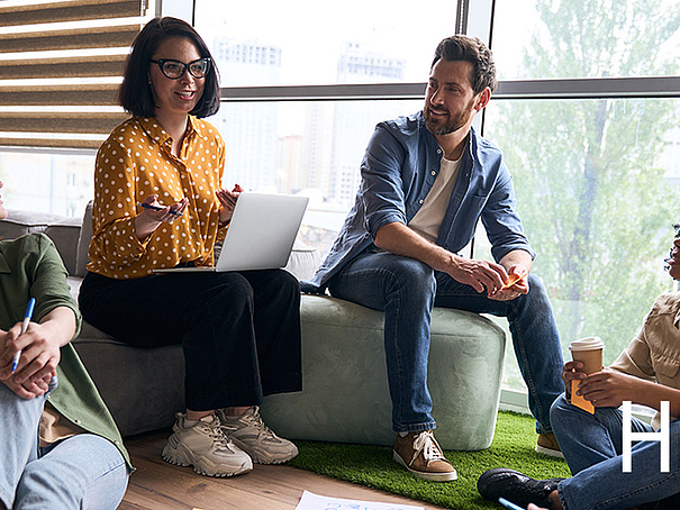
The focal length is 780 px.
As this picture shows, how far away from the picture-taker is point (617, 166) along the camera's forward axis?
9.02 feet

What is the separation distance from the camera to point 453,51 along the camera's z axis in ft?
7.67

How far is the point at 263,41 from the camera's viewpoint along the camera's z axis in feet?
12.1

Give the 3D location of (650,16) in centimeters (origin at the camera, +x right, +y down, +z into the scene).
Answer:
(108, -83, 265)

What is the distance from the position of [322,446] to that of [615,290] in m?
1.25

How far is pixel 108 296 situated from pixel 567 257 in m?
1.66

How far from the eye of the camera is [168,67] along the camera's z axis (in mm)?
2236

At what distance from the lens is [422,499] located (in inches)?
74.9

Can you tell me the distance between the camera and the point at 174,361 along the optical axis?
2354 mm

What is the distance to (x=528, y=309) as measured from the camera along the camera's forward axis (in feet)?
7.37

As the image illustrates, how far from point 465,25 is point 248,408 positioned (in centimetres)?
171

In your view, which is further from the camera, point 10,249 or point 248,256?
point 248,256

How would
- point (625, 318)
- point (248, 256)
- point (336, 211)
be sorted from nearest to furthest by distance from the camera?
point (248, 256) < point (625, 318) < point (336, 211)

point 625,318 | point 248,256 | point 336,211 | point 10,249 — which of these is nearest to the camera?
point 10,249

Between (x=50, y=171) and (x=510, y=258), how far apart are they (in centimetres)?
302

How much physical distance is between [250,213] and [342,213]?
1.47 meters

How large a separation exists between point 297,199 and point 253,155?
1644 millimetres

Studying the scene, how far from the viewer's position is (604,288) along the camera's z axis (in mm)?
2823

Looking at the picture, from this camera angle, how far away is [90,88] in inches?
156

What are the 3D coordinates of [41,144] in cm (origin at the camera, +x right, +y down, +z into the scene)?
(-154, -57, 414)

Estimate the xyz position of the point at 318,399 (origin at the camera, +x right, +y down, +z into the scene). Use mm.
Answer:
(-62, 424, 2293)

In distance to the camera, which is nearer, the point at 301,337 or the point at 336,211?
the point at 301,337

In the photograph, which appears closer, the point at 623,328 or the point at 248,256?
the point at 248,256
